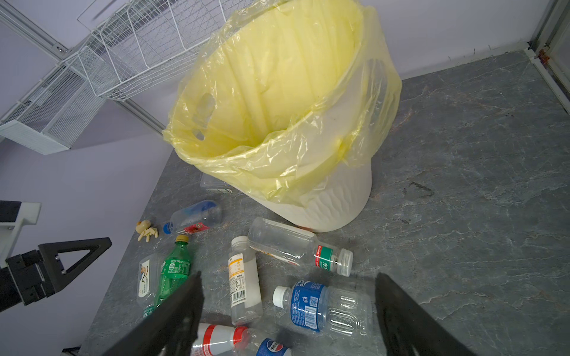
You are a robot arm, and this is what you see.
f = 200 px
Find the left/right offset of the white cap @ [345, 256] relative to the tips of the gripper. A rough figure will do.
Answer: Right 10 cm
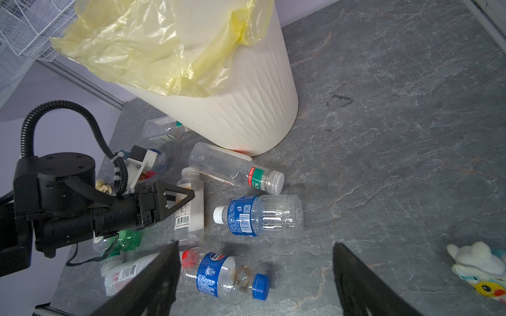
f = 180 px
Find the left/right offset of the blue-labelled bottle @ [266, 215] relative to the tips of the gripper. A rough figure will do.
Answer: Right 2 cm
